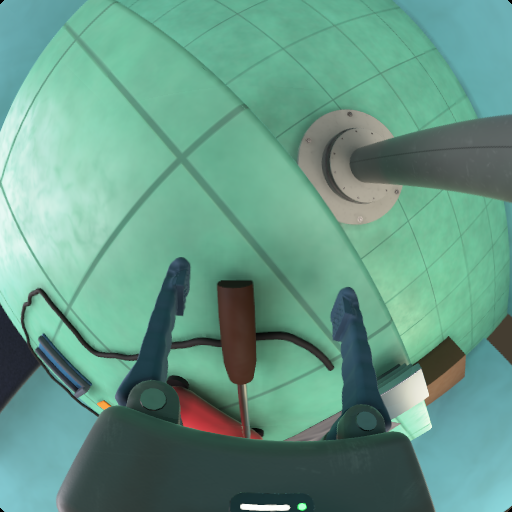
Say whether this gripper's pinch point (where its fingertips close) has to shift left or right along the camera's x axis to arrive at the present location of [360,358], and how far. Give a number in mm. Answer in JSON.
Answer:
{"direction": "right", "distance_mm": 48}

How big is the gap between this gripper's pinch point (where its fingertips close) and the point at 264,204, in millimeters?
78

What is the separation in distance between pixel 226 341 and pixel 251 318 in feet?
0.117

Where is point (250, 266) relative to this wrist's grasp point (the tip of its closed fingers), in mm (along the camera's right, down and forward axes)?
(-12, -17, 41)

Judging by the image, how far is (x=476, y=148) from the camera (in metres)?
0.181

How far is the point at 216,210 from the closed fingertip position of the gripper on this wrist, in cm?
8.7

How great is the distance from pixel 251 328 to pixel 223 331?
28 mm

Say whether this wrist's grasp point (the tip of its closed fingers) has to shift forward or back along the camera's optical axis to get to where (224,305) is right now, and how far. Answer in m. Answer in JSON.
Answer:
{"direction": "forward", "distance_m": 0.025}

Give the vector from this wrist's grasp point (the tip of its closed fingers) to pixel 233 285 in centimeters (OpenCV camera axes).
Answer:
(-2.8, 0.0, 2.9)

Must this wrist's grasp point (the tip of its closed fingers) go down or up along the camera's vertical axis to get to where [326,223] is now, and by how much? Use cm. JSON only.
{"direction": "up", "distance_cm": 5.9}

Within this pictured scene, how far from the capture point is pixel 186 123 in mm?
171

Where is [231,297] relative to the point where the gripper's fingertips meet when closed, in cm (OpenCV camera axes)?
(-2.9, 1.0, 2.1)

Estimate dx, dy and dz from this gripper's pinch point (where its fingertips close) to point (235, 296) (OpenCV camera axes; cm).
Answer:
(-2.5, 0.9, 2.1)

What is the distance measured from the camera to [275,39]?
0.670m

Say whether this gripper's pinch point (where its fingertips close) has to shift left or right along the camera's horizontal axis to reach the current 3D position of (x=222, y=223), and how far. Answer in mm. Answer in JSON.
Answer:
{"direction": "left", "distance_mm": 38}

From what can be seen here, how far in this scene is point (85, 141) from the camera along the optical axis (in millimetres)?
173

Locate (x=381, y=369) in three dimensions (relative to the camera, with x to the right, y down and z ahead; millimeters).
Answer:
(196, 177, 266)

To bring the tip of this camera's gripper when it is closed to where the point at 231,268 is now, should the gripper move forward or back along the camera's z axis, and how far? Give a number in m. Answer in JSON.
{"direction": "forward", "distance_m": 0.043}

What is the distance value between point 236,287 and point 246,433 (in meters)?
0.240

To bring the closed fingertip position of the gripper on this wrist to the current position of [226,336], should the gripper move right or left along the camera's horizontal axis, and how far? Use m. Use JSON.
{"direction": "left", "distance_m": 0.036}
